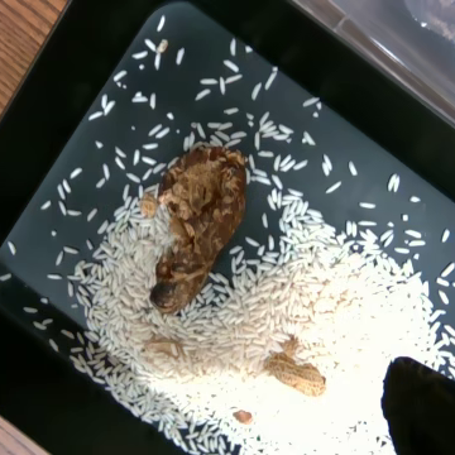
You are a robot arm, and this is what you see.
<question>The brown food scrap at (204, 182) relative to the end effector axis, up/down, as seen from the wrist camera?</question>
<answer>up 1.9 cm</answer>
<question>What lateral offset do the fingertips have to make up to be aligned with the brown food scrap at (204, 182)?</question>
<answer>right 0.6 cm</answer>
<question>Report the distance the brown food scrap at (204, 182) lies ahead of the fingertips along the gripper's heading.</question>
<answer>7.7 cm</answer>
